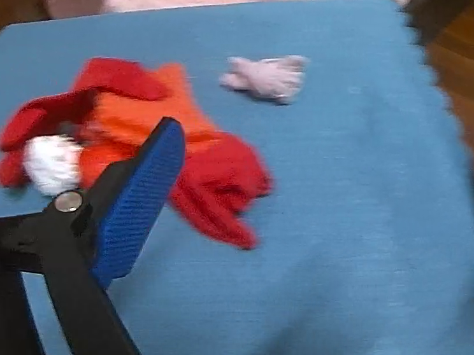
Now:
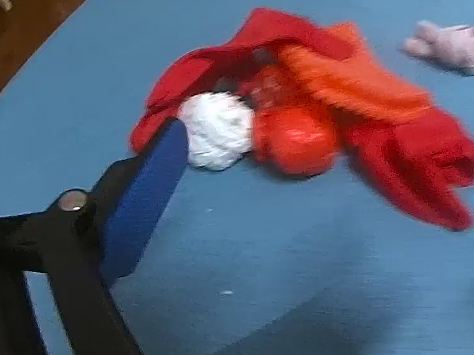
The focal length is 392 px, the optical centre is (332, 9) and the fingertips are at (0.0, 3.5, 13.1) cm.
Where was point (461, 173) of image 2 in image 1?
[237, 199]
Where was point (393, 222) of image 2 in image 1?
[190, 241]
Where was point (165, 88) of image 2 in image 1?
[10, 133]
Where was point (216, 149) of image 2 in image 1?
[53, 181]
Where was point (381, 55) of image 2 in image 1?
[198, 92]
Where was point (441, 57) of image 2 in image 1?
[253, 90]
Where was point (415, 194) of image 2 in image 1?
[205, 217]
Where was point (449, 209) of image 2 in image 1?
[233, 230]
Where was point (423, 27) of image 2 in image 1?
[236, 62]
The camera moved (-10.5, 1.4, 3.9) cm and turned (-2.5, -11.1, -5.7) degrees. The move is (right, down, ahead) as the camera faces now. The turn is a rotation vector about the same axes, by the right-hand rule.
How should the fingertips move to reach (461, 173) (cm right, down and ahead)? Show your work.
Match in image 1: (237, 199)
Lens distortion: too large to triangulate
Depth: about 22.1 cm
Right of the camera: about 8.1 cm
Down from the camera: about 10.3 cm
Offset = (right, down, depth) - fingertips = (8.1, 10.3, 22.1) - (0.0, 3.5, 13.1) = (8.1, 6.8, 9.0) cm
Between the fingers? no
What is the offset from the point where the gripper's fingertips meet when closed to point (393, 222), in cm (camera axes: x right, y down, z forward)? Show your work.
Match in image 1: (190, 241)
Lens distortion: too large to triangulate
Depth: about 20.6 cm
Right of the camera: about 3.6 cm
Down from the camera: about 12.7 cm
Offset = (right, down, depth) - fingertips = (3.6, 12.7, 20.6) - (0.0, 3.5, 13.1) = (3.6, 9.2, 7.5) cm
Between the fingers? no
